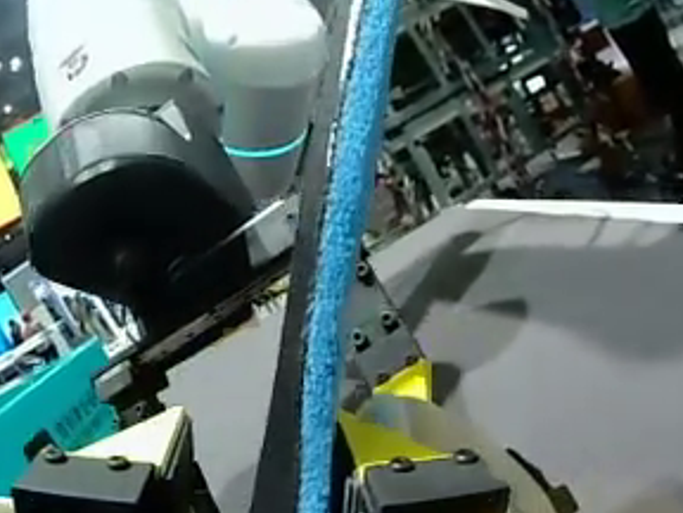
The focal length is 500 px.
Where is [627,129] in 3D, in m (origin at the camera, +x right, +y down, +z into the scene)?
(1.759, -0.733, 2.633)

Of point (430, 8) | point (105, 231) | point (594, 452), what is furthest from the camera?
point (430, 8)

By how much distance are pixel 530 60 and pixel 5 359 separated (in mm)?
5598

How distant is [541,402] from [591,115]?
9.341 ft

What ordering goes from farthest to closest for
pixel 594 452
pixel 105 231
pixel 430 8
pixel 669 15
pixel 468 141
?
pixel 468 141 → pixel 430 8 → pixel 669 15 → pixel 594 452 → pixel 105 231

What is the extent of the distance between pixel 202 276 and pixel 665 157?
2.826m

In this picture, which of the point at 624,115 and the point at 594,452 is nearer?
the point at 594,452

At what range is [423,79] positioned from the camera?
7.832 ft

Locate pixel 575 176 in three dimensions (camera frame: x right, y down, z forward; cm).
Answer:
(156.2, -50.2, 305.6)

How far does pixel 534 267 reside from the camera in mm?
464

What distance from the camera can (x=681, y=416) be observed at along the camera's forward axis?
0.621 ft

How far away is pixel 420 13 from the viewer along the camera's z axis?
7.406ft

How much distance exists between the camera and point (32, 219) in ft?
0.470

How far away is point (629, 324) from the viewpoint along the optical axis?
0.932 feet

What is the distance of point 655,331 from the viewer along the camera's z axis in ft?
0.851

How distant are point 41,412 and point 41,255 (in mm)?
402

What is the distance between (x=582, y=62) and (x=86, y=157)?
2.902 meters

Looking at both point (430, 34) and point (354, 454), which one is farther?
point (430, 34)

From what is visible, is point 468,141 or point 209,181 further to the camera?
point 468,141

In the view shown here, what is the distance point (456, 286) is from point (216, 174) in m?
0.408

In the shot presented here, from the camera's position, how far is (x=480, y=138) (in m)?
2.503

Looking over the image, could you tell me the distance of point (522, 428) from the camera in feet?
0.856

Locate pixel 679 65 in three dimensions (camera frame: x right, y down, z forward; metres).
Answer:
(1.647, -0.865, 1.873)
